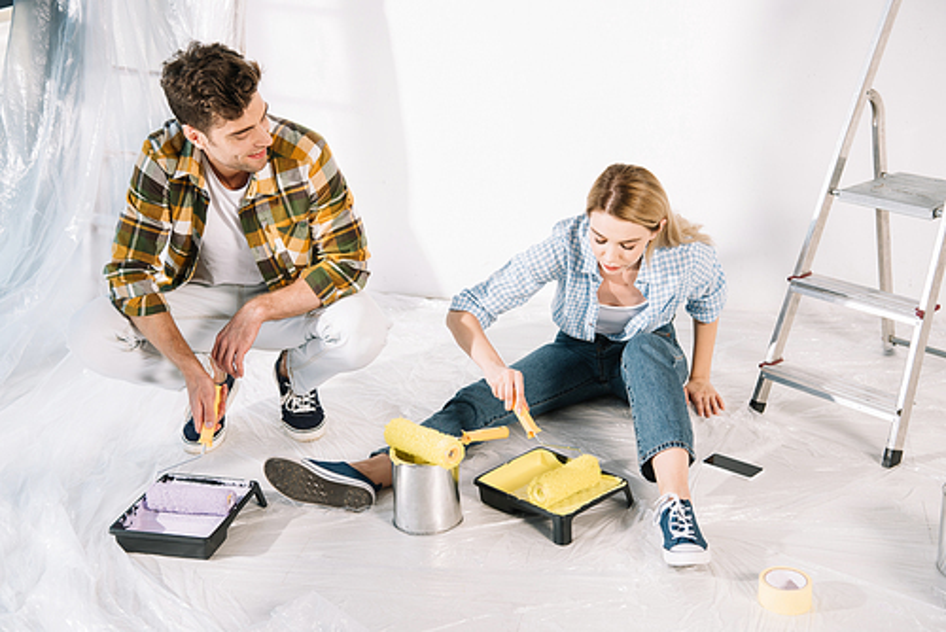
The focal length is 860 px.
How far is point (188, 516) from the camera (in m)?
1.608
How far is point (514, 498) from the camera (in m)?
1.699
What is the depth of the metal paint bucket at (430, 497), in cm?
161.1
